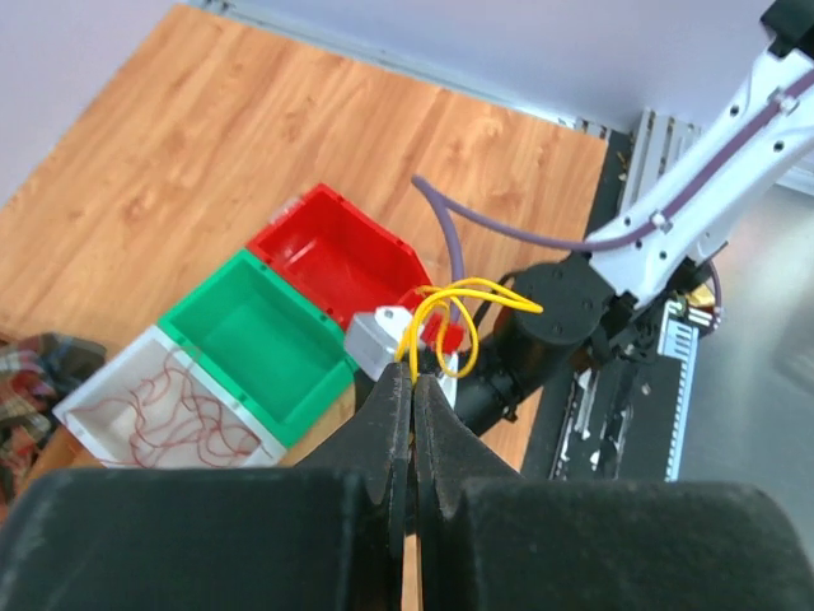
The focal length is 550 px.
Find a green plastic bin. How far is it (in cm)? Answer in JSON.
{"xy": [260, 337], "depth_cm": 63.6}
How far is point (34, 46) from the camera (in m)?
0.65
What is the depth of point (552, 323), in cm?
33.5
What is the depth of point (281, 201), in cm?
71.9
